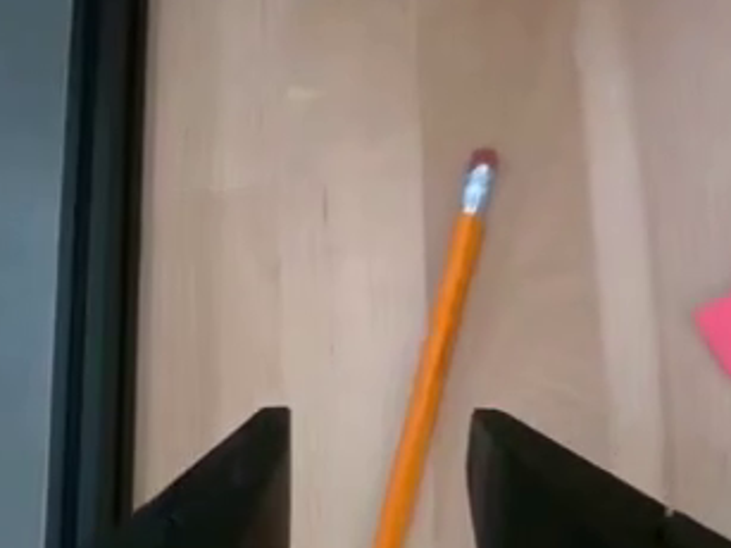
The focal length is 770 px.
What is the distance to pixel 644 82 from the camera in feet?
0.735

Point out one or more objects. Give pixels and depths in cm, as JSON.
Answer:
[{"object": "pencil", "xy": [422, 427], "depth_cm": 21.5}]

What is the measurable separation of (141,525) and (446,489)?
0.156m

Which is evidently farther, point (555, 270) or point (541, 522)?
point (555, 270)

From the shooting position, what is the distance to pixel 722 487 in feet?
0.641

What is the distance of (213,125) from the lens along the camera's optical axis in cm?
26.0

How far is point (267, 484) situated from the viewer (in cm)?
7.9

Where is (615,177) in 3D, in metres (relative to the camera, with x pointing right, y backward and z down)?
(0.068, -0.220, -0.026)

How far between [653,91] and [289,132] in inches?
4.25

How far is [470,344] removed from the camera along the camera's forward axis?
22.0 cm

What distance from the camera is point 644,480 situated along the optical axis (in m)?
0.201

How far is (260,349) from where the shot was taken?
0.779ft

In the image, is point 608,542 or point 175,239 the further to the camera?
point 175,239

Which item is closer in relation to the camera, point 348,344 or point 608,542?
point 608,542

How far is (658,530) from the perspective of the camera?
71mm

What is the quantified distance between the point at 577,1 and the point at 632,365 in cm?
10.7

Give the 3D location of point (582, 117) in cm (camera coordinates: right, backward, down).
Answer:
(6.0, -22.7, -4.4)

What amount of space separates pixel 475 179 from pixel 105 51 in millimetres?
135
